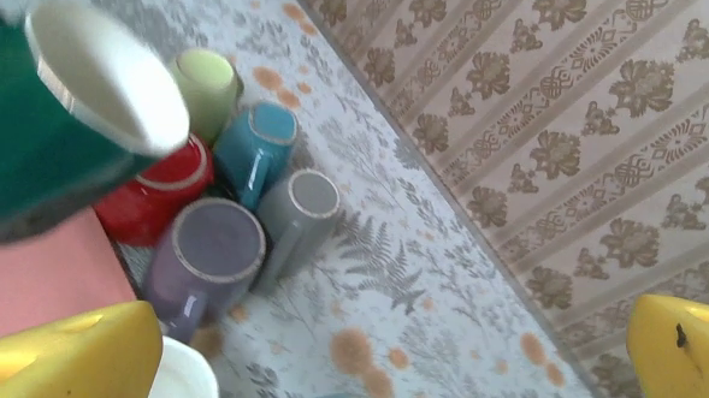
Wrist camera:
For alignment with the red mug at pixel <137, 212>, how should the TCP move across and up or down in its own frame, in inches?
left 8.0; down 5.5
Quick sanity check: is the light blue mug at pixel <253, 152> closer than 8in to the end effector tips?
No
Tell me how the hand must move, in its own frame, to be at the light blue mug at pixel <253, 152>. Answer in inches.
left 5.0; down 4.8; forward 12.9
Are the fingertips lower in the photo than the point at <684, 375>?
No
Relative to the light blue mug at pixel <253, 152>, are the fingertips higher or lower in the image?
Lower
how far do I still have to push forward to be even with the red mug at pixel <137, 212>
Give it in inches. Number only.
9.9
